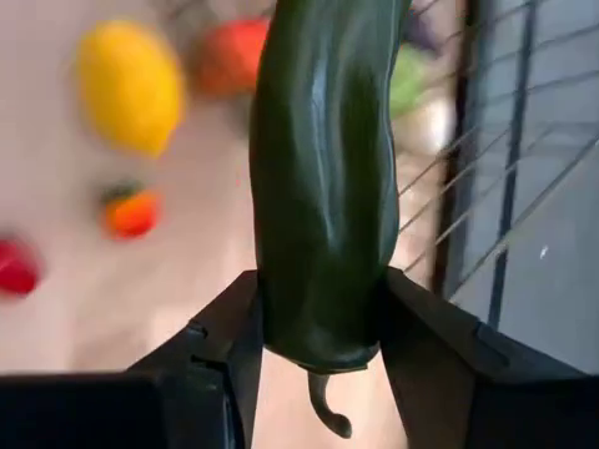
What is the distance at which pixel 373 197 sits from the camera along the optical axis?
0.095m

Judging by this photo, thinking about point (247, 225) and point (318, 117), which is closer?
point (318, 117)

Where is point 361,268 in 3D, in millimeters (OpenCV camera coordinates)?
(14, 10, 96)

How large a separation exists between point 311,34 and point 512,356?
2.78 inches

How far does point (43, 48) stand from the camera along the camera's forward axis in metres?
0.220

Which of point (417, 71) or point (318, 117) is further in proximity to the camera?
point (417, 71)

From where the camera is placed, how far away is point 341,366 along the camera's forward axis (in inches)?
3.92

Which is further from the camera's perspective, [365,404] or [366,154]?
[365,404]

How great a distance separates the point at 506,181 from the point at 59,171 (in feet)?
1.299

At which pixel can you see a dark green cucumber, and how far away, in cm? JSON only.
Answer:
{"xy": [326, 164], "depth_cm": 9.1}

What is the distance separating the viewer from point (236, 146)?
0.281 m

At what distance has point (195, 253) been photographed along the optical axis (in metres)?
0.275

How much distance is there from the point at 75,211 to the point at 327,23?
0.689 feet

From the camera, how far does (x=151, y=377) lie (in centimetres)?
3.7

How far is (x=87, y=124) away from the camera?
235mm

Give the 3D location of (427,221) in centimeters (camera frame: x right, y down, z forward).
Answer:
(11.3, -0.3, 37.0)

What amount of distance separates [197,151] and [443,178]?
0.224 m

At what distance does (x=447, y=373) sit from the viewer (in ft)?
0.224
